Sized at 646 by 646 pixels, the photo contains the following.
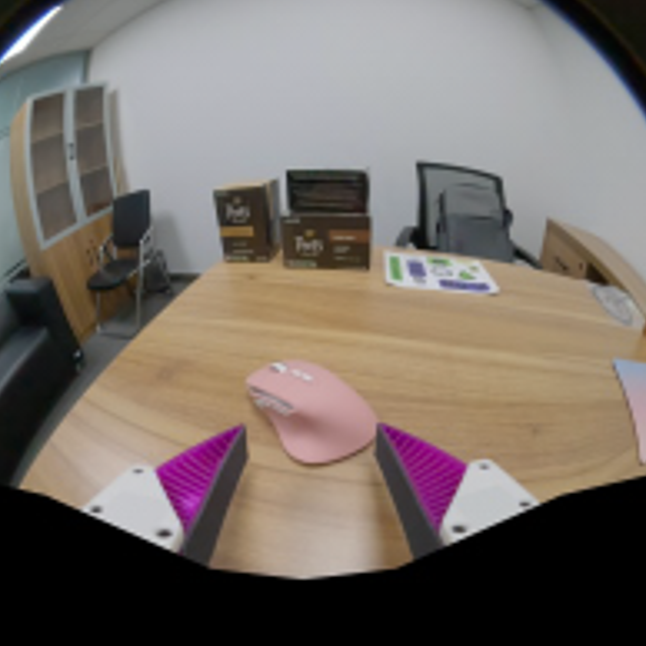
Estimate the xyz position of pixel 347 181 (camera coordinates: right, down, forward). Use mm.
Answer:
(42, -219, 415)

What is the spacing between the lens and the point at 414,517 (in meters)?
0.083

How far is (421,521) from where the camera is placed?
7.6 centimetres

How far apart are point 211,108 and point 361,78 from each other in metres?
0.949

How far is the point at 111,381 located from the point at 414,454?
33.9 centimetres

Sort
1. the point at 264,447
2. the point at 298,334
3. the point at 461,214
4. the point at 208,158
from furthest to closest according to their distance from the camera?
the point at 208,158, the point at 461,214, the point at 298,334, the point at 264,447

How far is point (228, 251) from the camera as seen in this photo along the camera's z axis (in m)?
0.523

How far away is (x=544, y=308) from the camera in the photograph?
1.270 feet

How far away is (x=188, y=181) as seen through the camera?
1.693 metres

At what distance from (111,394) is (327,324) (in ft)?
0.925

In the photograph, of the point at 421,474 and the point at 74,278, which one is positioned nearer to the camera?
the point at 421,474

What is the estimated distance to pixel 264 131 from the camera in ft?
4.698

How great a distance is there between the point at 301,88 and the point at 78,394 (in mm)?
2128

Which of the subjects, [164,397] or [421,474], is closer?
[421,474]

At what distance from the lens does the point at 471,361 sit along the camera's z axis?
0.302 metres

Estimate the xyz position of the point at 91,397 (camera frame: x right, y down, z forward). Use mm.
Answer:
(-272, 92, 255)

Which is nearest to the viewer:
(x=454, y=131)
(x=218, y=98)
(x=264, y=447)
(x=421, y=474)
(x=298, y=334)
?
(x=421, y=474)

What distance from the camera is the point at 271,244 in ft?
1.718

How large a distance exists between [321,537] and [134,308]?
2.219m

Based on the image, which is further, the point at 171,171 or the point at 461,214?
the point at 171,171

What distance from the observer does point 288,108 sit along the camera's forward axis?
4.354ft

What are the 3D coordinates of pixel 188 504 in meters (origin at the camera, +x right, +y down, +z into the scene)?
(-0.047, 0.065, 0.080)

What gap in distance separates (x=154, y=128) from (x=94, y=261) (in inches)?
42.02
